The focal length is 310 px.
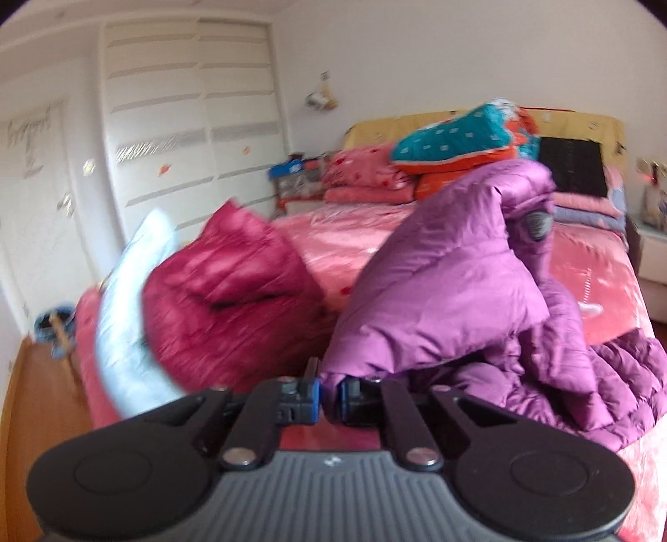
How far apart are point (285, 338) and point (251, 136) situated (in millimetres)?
2476

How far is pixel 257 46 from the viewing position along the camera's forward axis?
2.132 metres

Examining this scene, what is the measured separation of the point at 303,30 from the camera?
196.8cm

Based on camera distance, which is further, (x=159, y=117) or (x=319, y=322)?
(x=159, y=117)

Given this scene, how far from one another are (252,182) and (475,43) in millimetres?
2040

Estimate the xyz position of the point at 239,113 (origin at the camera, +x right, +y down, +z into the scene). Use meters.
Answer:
(-0.780, -1.494, 2.229)

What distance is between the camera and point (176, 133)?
1925mm

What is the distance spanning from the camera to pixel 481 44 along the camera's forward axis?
1259 millimetres

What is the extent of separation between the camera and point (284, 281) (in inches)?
19.76

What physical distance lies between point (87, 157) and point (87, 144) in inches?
4.31

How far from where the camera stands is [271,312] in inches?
17.56

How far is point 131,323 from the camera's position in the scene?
350mm

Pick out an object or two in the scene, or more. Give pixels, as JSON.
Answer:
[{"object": "purple jacket", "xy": [459, 271]}]

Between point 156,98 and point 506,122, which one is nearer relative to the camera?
point 506,122

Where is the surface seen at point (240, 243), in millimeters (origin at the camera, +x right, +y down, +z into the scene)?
(-145, -75, 478)

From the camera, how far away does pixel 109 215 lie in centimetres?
198.1

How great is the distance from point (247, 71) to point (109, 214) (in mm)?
1687

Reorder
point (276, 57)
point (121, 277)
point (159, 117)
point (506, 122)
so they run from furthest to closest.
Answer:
point (276, 57)
point (159, 117)
point (506, 122)
point (121, 277)
